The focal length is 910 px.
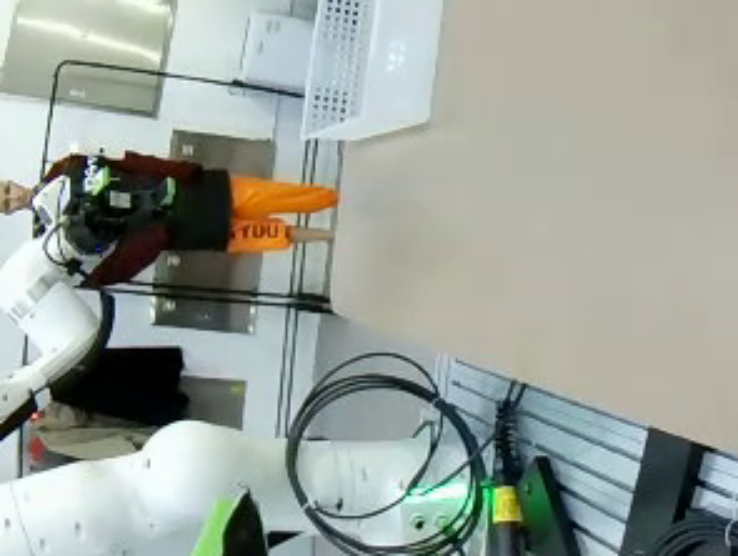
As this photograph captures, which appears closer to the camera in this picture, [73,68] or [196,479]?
[196,479]

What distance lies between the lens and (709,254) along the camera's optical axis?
0.47 metres

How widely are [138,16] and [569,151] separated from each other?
4.02 m

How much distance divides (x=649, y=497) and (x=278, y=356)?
12.900 feet

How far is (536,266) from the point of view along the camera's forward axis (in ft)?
2.20

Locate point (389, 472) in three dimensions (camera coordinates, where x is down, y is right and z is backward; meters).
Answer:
(0.223, 0.020, -1.032)

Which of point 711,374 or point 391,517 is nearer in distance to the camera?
point 711,374

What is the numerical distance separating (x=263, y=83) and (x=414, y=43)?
11.784ft

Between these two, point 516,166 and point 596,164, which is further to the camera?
point 516,166

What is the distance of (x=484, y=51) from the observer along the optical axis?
80.3 cm

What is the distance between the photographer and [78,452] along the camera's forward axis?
405.7 cm

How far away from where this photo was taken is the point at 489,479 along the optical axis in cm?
97.7

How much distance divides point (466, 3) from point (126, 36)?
12.264 feet

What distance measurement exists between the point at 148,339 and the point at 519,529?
3.65 metres

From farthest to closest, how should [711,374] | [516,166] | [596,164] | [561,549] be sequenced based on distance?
[561,549] → [516,166] → [596,164] → [711,374]

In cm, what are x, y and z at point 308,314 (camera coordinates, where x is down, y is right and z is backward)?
(18.4, -30.8, -460.7)

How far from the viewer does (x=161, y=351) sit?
168.37 inches

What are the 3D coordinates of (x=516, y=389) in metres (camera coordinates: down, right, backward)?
(0.120, 0.157, -0.961)

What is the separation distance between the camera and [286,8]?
4458 mm

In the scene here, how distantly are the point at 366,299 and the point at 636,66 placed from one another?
558 mm

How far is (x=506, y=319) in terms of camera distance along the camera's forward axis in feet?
2.33

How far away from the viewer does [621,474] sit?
2.551 ft

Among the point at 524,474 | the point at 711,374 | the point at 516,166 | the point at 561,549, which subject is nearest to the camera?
the point at 711,374
